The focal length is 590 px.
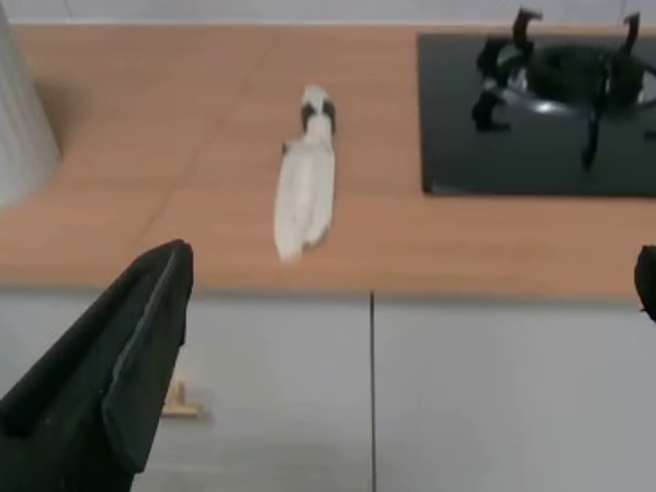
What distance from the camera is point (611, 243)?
0.399m

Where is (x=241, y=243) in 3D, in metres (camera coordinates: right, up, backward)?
(-0.059, 0.001, -0.414)

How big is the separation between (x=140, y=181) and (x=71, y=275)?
10.3cm

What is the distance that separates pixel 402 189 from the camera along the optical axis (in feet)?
1.498

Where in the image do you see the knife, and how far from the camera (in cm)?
(306, 179), 43.4 cm

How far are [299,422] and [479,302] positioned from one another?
0.693 feet

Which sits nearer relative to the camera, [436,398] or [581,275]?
[581,275]

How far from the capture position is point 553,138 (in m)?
0.490

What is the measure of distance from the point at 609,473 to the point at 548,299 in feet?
0.926

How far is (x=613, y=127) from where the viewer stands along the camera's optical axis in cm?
49.9

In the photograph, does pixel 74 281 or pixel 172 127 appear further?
pixel 172 127

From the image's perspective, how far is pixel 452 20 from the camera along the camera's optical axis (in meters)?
0.851

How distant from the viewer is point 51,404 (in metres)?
0.083

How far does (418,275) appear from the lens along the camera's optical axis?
390 millimetres

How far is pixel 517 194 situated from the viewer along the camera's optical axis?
44.0 cm

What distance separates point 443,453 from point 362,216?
0.839 ft

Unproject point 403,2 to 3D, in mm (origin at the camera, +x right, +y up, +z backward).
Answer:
(110, 347, -849)
